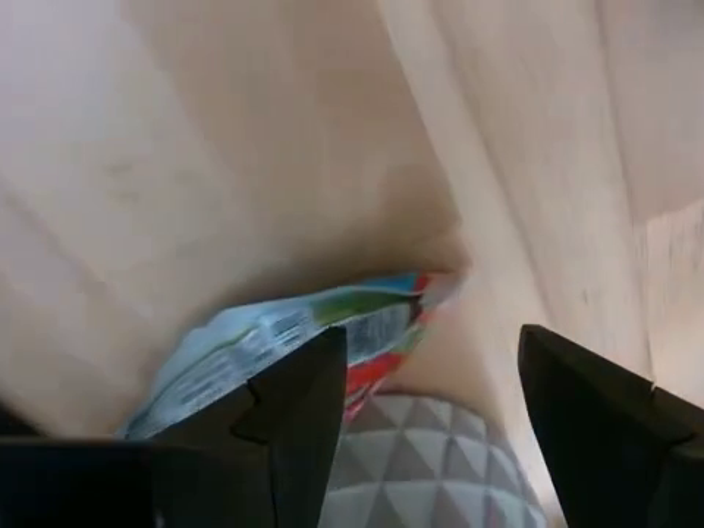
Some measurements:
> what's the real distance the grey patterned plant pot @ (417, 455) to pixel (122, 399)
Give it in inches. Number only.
3.6
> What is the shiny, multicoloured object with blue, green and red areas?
It appears to be a packet or wrapper with printed labelling.
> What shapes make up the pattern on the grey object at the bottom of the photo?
Triangles
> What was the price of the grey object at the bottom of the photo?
The photo cannot show that.
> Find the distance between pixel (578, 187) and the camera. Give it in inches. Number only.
4.9
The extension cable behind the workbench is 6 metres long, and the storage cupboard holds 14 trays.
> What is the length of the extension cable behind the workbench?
6 metres
